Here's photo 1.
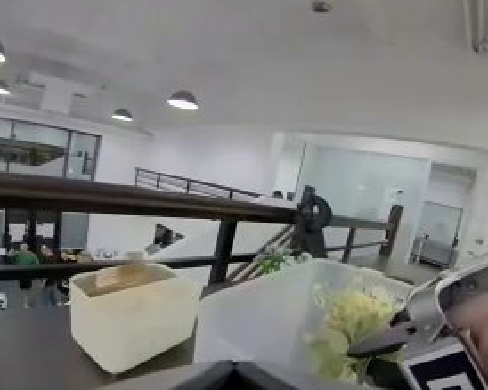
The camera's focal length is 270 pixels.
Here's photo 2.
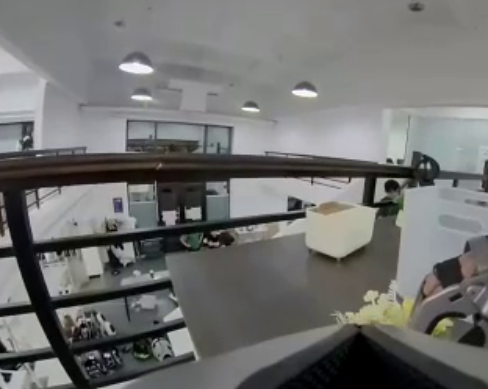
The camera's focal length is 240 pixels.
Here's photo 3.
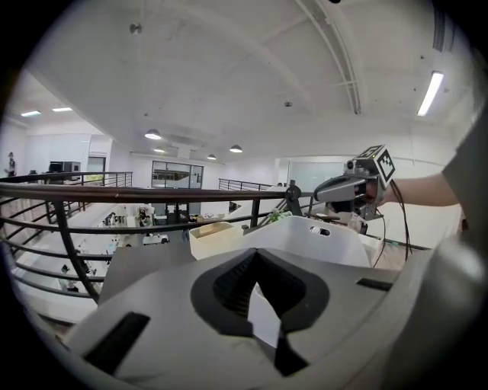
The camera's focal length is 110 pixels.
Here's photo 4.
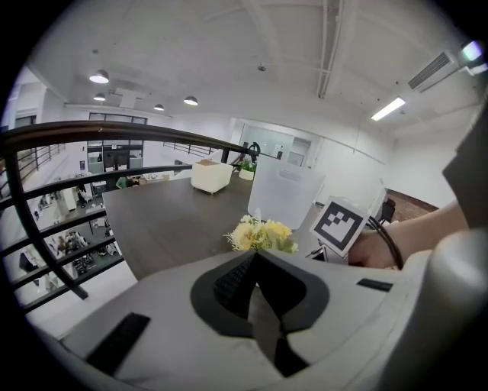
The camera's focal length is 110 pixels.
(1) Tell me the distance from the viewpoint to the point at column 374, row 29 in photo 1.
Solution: 3.14 m
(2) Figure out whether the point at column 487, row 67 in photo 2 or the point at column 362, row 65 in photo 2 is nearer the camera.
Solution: the point at column 487, row 67 in photo 2
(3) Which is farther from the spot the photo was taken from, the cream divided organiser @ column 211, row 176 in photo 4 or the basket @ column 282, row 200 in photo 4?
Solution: the cream divided organiser
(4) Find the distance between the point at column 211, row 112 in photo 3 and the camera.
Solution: 3.50 m
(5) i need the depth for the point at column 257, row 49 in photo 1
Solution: 4.25 m
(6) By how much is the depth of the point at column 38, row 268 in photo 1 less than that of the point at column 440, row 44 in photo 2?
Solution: 2.08 m
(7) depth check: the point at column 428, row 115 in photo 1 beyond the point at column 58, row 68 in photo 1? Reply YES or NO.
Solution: NO
